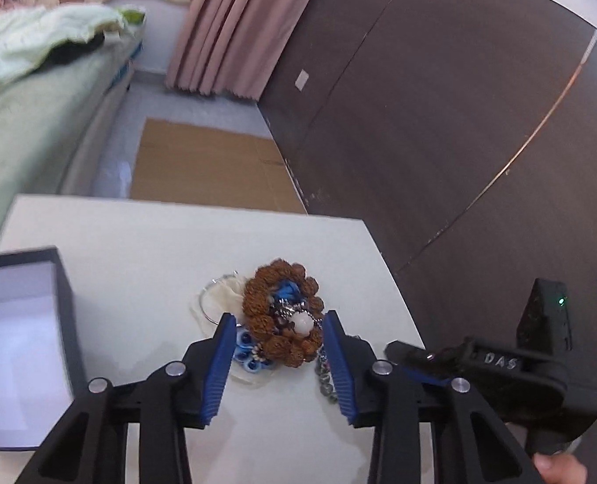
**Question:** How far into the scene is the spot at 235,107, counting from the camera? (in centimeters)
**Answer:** 149.6 centimeters

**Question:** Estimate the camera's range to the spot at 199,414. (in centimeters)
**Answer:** 5.9 centimeters

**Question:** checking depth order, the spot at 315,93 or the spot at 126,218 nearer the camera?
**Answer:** the spot at 126,218

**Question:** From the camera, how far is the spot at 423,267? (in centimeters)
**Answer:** 67.8 centimeters

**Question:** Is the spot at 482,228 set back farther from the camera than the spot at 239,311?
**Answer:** yes

